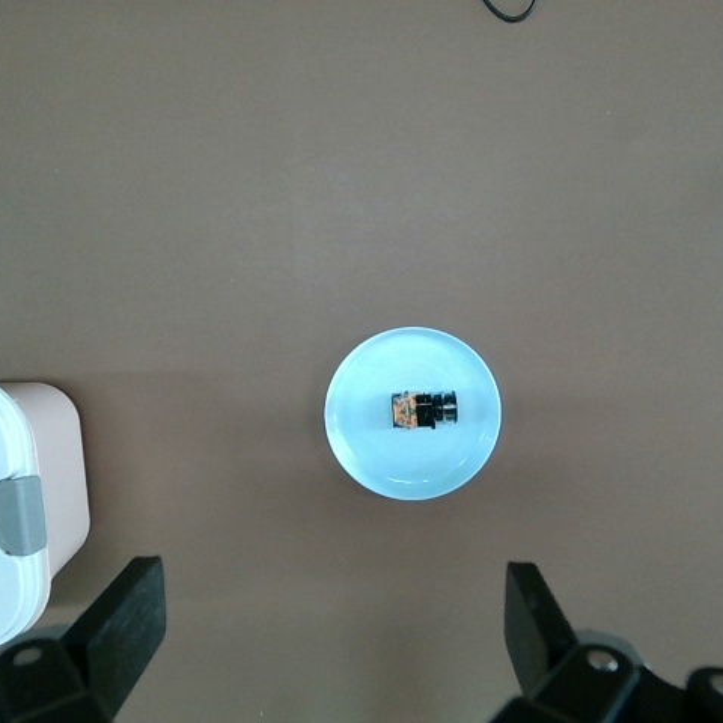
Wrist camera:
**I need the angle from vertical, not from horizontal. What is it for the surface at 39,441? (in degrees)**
16°

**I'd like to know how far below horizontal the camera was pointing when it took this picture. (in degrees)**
84°

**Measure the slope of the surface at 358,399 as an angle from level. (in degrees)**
4°

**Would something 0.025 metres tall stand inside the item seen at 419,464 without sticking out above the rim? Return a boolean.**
False

